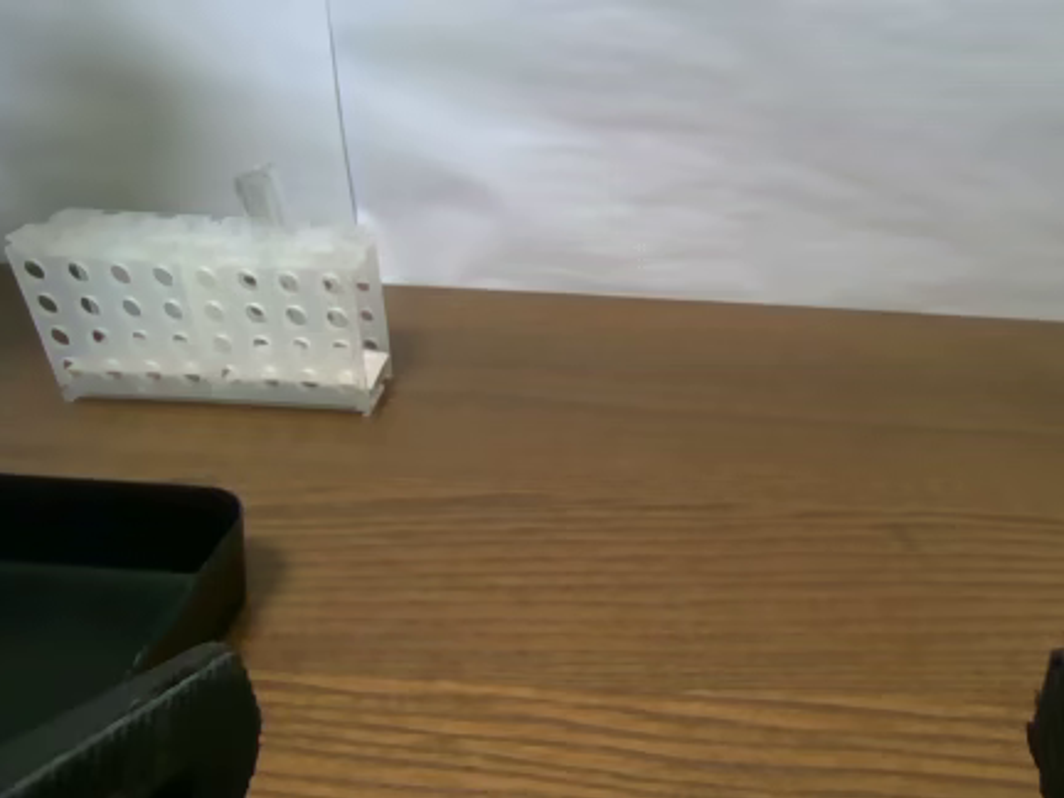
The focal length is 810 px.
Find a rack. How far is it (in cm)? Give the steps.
Location: (203, 311)
Edges: (25, 303), (385, 318)
Apparent size = √((385 - 25)² + (318 - 303)²) = 360 px
Physical size ≈ 19.0 cm
Distance from the camera = focal length · physical size / apparent size = 810 · 19.0 / 360 = 42.8 cm
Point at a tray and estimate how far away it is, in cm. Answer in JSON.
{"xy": [28, 614], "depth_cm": 32.1}
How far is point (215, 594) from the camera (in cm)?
29.8
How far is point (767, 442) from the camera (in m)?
0.46
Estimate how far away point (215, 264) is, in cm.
42.2
